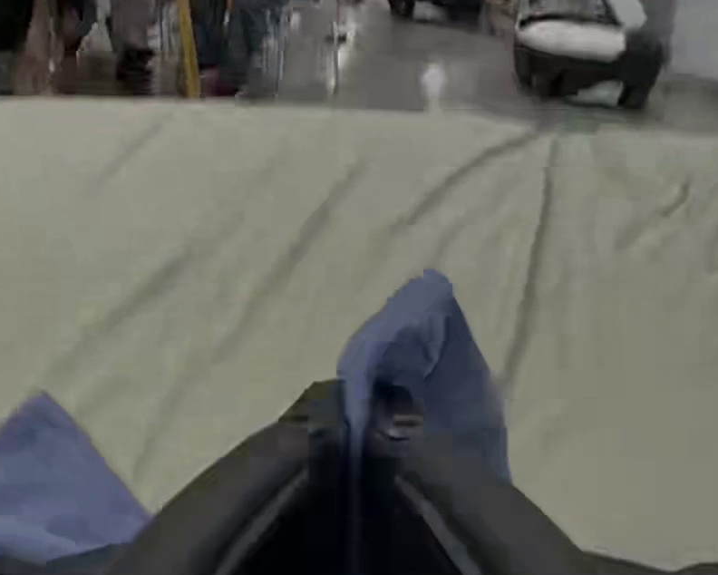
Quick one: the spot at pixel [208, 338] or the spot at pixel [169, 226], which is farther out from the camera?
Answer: the spot at pixel [169, 226]
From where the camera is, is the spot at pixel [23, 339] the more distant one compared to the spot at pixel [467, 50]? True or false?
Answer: false
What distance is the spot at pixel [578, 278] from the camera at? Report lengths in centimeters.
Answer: 55 centimeters
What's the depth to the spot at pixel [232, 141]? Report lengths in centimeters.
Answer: 78 centimeters
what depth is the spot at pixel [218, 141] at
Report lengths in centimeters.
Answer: 78 centimeters
